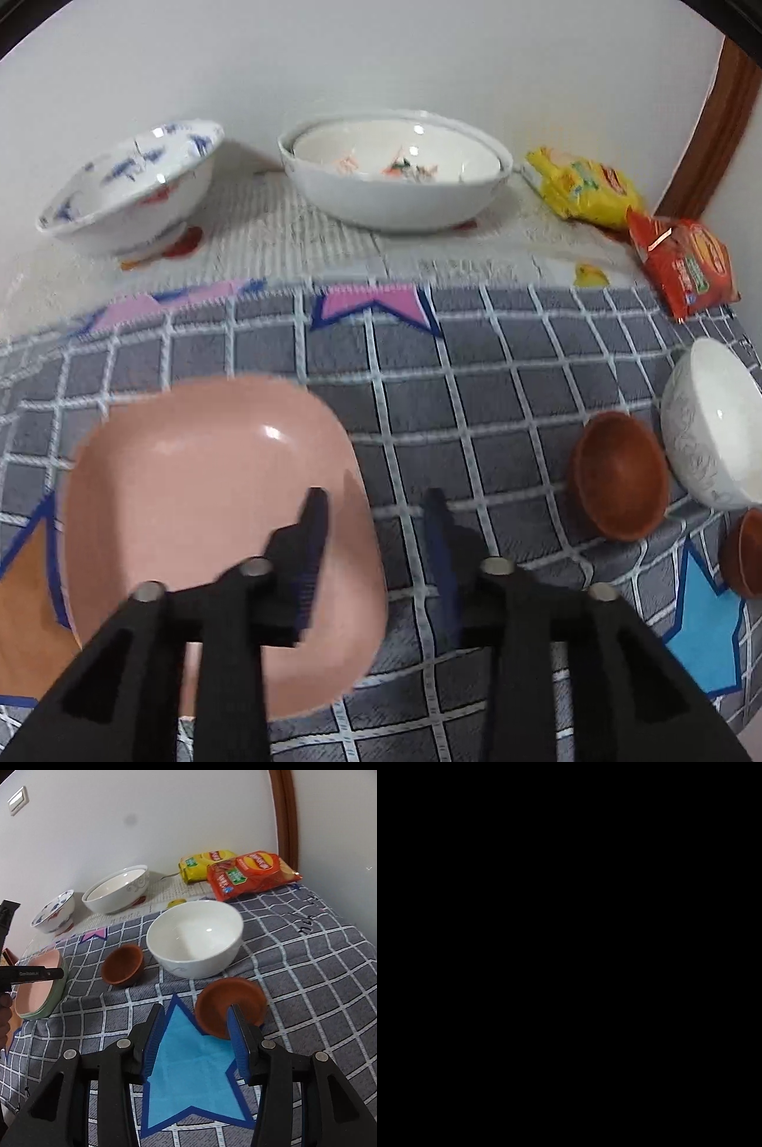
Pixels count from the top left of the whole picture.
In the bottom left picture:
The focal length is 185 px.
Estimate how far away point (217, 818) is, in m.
0.425
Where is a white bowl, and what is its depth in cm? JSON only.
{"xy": [195, 937], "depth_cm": 26.9}
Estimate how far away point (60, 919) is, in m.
0.406
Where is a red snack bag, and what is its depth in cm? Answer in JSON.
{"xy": [248, 875], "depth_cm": 32.3}
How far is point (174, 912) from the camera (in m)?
0.264
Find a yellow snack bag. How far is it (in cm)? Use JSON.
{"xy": [202, 865], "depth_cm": 41.5}
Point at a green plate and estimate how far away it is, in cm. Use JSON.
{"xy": [56, 997], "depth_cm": 24.3}
